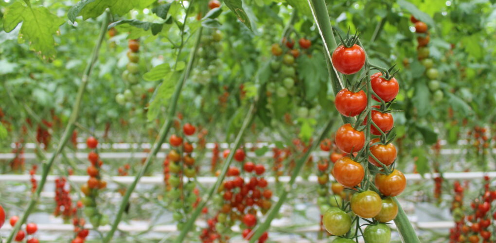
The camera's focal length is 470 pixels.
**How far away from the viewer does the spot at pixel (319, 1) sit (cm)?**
Looks like 45.7 cm.

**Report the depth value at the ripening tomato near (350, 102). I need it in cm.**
40.6 cm.

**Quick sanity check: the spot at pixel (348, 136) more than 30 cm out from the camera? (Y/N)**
Y

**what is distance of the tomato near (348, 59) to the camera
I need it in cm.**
40.5 cm.

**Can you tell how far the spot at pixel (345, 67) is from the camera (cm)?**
40.9 cm, roughly.

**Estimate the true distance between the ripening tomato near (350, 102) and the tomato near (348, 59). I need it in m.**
I get 0.038 m.

